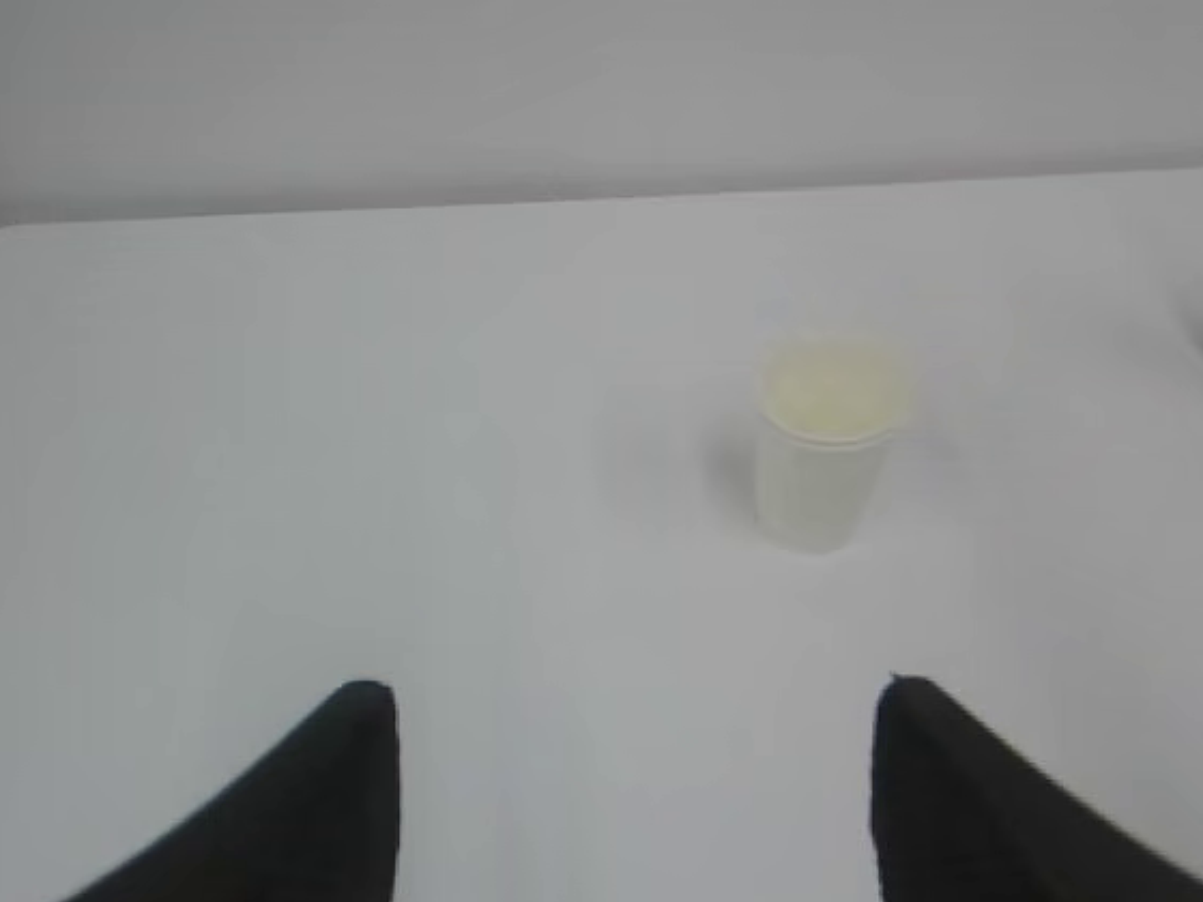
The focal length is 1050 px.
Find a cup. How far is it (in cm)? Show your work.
Location: (838, 396)
Opposite edges: (823, 550), (839, 342)
Span in the image = sqrt((839 - 823)^2 + (550 - 342)^2) = 209 px
True span: about 9.8 cm
Distance from the camera = focal length * true span / span in the image = 1050 * 9.8 / 209 = 49.2 cm
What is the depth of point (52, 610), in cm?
47.5
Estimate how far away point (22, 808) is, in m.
0.412
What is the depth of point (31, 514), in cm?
51.4
